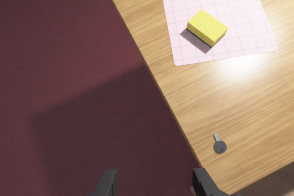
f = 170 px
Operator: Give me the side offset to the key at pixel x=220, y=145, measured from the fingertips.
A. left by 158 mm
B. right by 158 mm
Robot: B.
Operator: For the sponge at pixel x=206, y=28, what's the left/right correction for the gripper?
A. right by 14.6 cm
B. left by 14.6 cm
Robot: A.
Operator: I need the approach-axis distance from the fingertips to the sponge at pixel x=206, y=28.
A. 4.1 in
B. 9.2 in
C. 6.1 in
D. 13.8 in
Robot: D.
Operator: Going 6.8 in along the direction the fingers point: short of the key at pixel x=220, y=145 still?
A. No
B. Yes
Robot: B.
